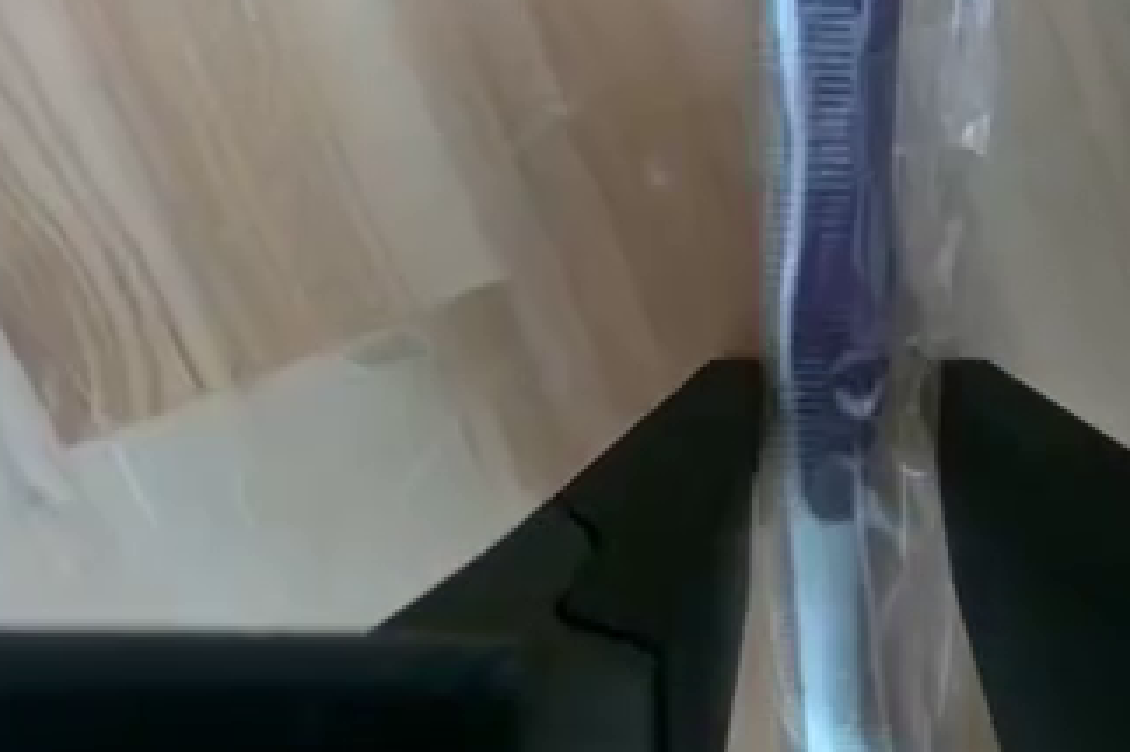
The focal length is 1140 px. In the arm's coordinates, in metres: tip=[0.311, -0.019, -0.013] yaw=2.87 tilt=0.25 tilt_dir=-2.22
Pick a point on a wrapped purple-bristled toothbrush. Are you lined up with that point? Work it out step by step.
Wrapped purple-bristled toothbrush: at (823, 176)
Spot straight below the gripper: (849, 402)
Gap right in the picture ≈ -0.003 m
Gap up in the picture ≈ 0.022 m
Picture right, in the arm's axes = (cos(yaw), sin(yaw)) = (cos(2.87), sin(2.87)) = (-0.963, 0.268)
Picture up, in the arm's axes = (-sin(yaw), cos(yaw)) = (-0.268, -0.963)
Move = gap right * picture right + gap up * picture up = -0.003 * (-0.963, 0.268) + 0.022 * (-0.268, -0.963) = (-0.003, -0.022) m
Target = tip + move = (0.311, -0.019) + (-0.003, -0.022) = (0.308, -0.041) m
Distance to move = sqrt((-0.003)^2 + (-0.022)^2) = 0.022 m
Lined up (within 0.02 m)? 0.022 >= 0.02, so no
